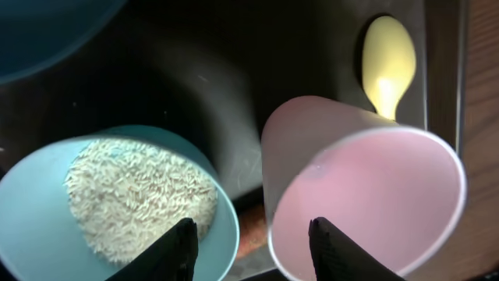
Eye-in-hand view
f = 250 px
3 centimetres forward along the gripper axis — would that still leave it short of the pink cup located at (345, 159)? yes
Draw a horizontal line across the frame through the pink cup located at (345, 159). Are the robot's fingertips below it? yes
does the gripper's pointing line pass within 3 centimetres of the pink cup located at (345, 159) no
